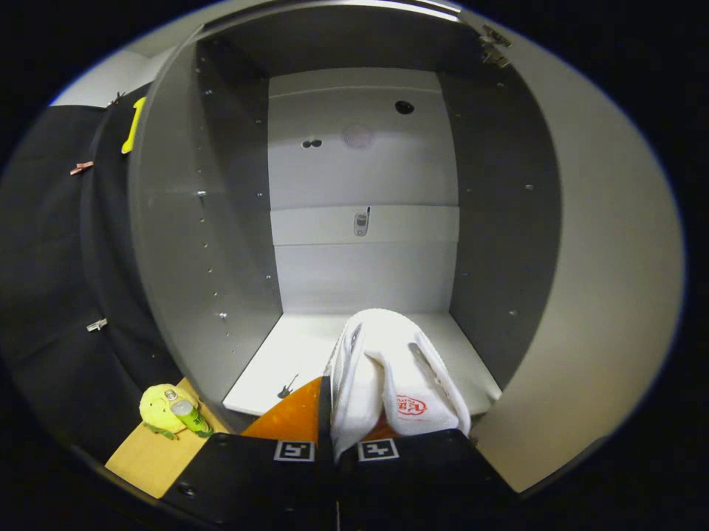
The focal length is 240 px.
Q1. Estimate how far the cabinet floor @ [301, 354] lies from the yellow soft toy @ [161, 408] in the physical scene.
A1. Around 43.5 centimeters.

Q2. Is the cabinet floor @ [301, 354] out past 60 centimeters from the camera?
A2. No.

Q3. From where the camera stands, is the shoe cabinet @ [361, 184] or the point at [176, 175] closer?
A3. The point at [176, 175].

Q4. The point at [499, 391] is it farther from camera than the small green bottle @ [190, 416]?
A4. No.

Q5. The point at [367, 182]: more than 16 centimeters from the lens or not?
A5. Yes.

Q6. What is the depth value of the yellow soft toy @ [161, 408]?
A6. Around 32.4 centimeters.

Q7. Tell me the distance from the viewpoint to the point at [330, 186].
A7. Around 40.9 centimeters.

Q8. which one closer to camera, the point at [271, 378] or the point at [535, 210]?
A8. The point at [535, 210].

